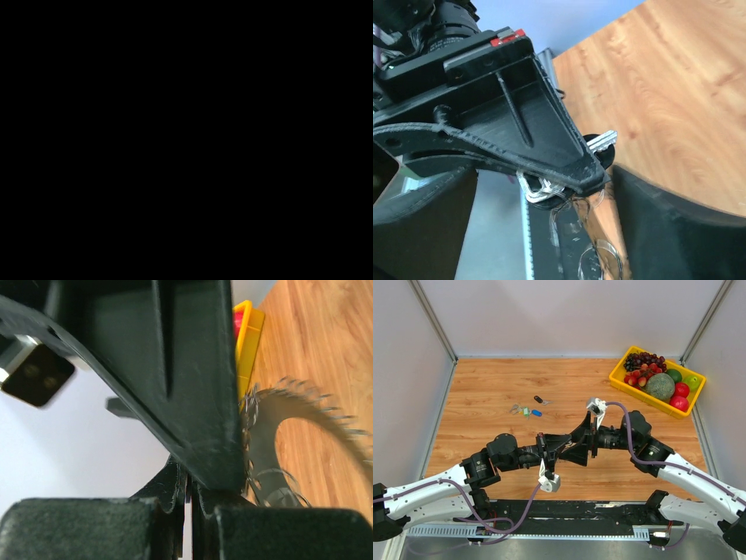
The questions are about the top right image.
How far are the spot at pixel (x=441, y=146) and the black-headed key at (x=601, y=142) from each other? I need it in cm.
Roughly 8.6 centimeters in a straight line.
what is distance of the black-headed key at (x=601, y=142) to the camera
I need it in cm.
It's 12.5 centimeters away.
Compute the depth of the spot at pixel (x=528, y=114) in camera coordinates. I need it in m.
Roughly 0.134 meters.
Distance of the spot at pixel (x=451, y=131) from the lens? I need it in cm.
I'd estimate 12.4 centimeters.
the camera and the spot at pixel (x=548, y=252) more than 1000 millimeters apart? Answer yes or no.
No.
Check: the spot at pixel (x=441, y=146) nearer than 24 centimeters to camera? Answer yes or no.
Yes.
